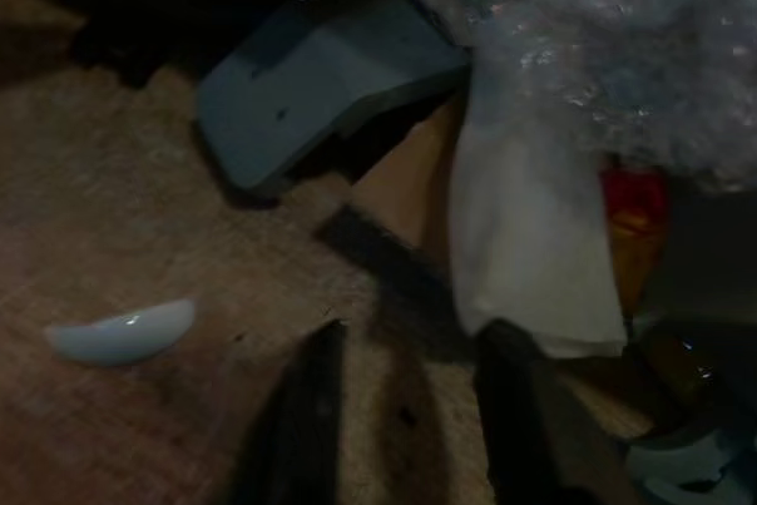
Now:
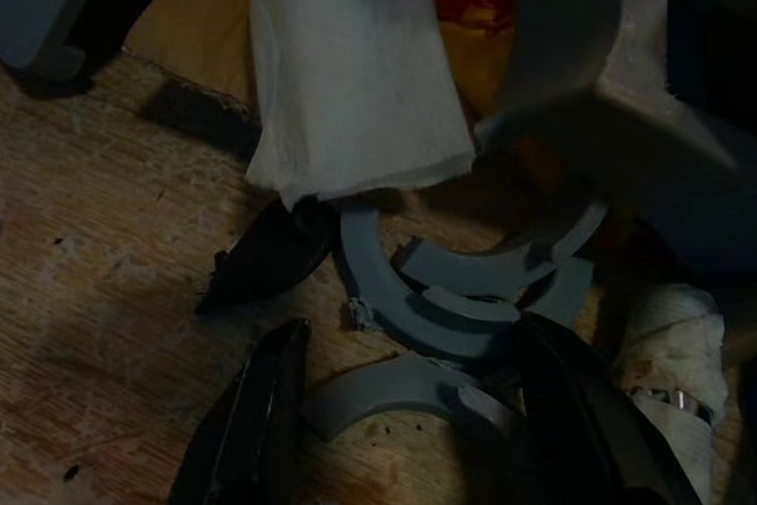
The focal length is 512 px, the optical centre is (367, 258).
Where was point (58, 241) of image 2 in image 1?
[238, 338]
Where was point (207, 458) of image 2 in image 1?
on the gripper
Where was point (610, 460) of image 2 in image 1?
on the gripper
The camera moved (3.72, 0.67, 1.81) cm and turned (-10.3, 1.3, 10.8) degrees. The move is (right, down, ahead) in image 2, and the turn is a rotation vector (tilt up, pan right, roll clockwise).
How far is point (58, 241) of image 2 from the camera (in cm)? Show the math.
Match in image 1: (238, 338)
Lens distortion: small
Without the rotation = (238, 338) rotated by (10.3, -1.3, -10.8) degrees = (236, 270)
Parallax in x = 236 − 58 = 178 px
Pixels from centre = 236 − 367 = -131 px
Depth = (focal length × move right − pixels from centre × move ahead) / parallax = (512 × 3.72 − (-131) × 1.81) / 178 = (1904.64 − (-237.11)) / 178 = 2141.75 / 178 = 12.0 cm
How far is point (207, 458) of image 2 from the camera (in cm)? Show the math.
Match in image 1: it moves with the camera, so can't triangulate
Estimated depth ≈ 7.1 cm
